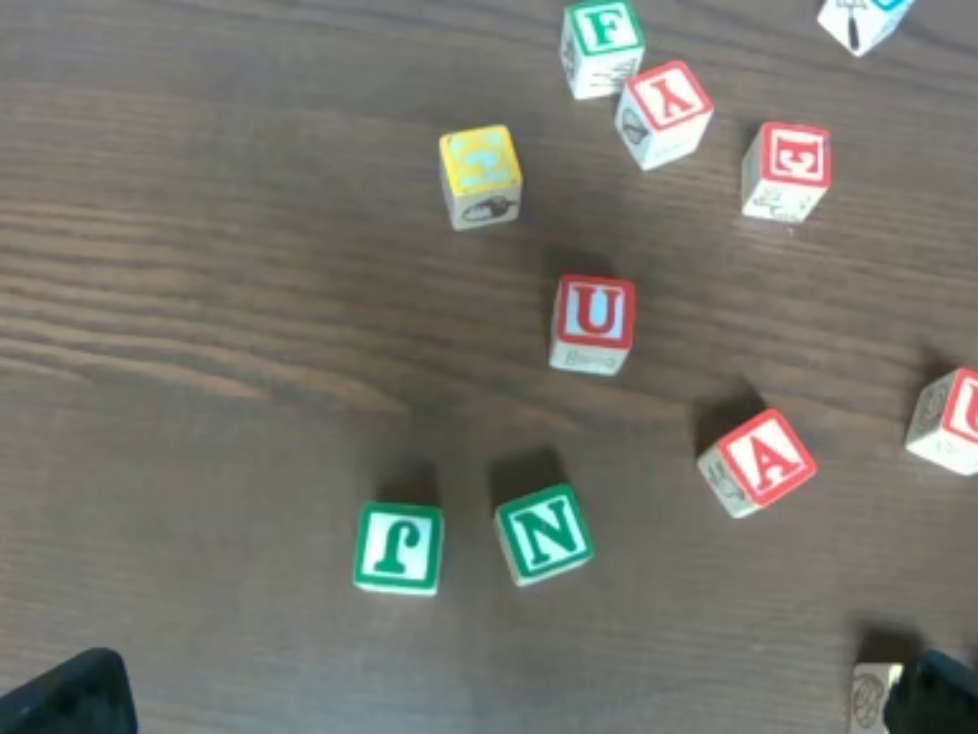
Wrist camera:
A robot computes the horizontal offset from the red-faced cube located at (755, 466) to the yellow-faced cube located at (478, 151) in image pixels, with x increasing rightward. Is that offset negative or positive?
Negative.

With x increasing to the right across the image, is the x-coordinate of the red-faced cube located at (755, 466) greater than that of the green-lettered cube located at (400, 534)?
Yes.

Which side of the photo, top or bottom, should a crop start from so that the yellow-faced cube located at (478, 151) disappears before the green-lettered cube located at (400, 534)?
Top.

